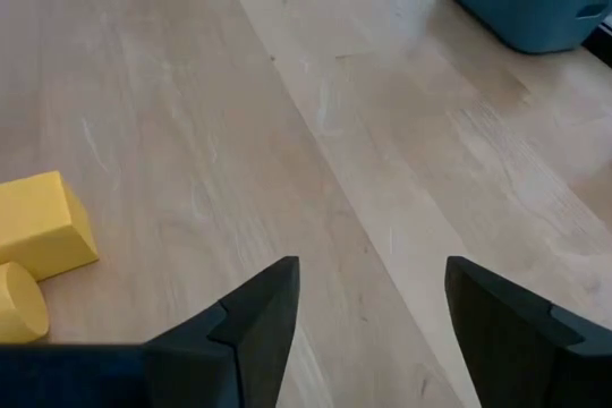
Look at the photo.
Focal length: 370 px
In this wrist-cam shot, is the yellow block at (32, 230) on the left or the right side of the fingers?
Answer:
Left
After going 5 centimetres forward, am I still short of the yellow block at (32, 230)?
Answer:
No
